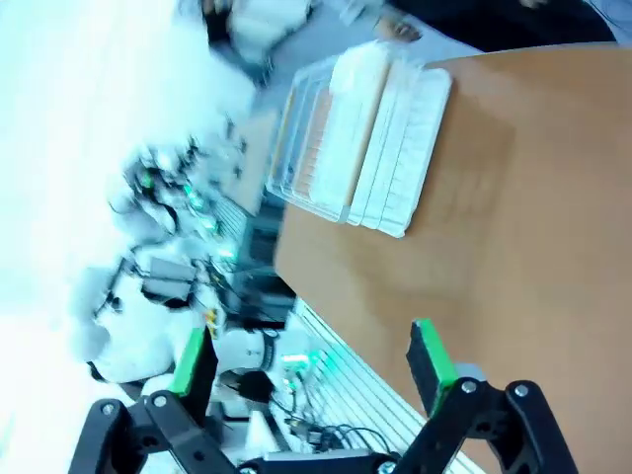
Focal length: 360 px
What's the depth of the spot at (248, 232) in this frame? Tell me briefly.

2.016 m or so.

does the table at pixel (494, 197) exceed 0.6 m in distance from the camera
Yes or no?

No.

distance from camera to the spot at (316, 354)? Tell me briefly.

0.981 m, roughly.

How far is it from the spot at (228, 259) over to the table at pixel (494, 197)? Tell me briefly.

It's about 1.766 m.

How far are the spot at (248, 232) and the spot at (591, 96) from each other? Tell me briefly.

Somewhere around 1.844 m.

camera to the spot at (299, 403) distance pls
Tell me briefly.

The depth is 1.025 m.

What's the straight distance from the spot at (299, 403) over to the spot at (452, 71)? Tell me briefly.

My estimate is 0.969 m.

